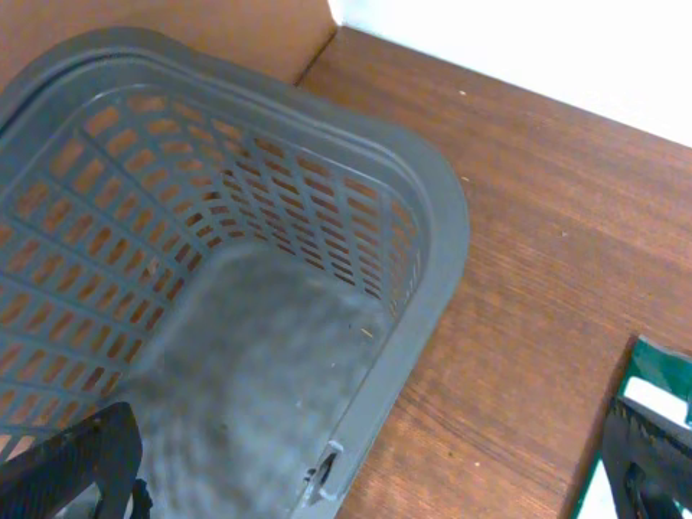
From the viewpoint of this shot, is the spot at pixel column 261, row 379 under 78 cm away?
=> Yes
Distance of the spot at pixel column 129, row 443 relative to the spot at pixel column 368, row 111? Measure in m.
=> Roughly 0.570 m in a straight line.
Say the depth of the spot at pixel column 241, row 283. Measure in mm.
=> It's 519 mm away.
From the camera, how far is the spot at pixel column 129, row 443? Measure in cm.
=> 9.3 cm, roughly.
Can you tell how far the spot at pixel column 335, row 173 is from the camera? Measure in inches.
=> I'd say 11.1 in.
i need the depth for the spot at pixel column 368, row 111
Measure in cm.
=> Depth: 61.1 cm.
